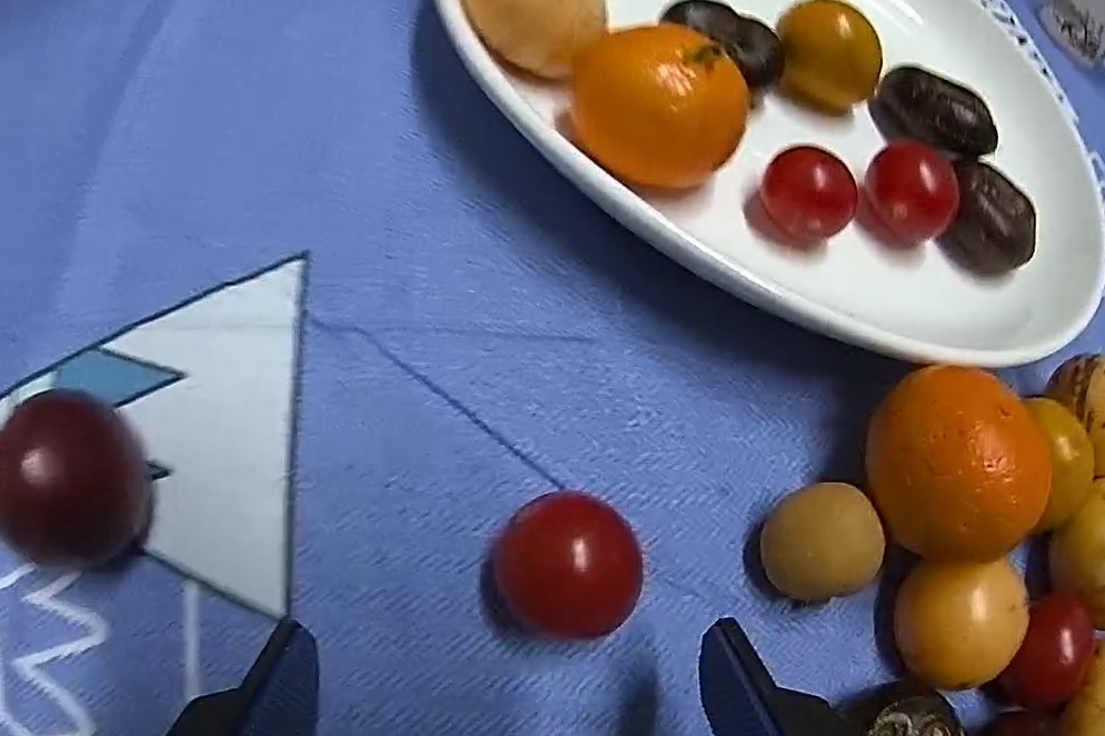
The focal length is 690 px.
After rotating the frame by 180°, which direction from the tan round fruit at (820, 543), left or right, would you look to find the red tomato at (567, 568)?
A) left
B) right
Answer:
B) right
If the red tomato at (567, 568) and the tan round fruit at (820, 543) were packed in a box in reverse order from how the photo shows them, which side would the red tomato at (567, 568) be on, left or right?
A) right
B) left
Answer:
A) right
